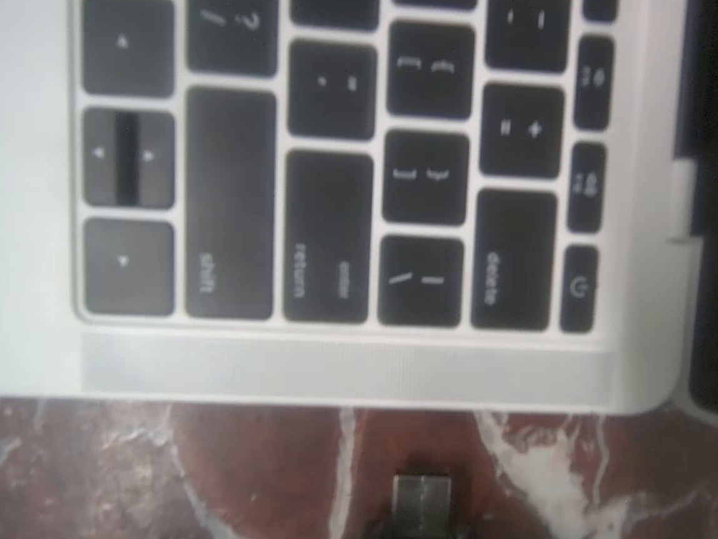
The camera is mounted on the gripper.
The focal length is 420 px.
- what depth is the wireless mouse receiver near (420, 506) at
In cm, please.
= 8.5
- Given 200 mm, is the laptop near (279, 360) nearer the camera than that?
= Yes
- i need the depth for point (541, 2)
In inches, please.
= 3.2
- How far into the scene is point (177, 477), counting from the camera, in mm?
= 97
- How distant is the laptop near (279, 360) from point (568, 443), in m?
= 0.068
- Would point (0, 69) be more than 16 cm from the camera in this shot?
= No
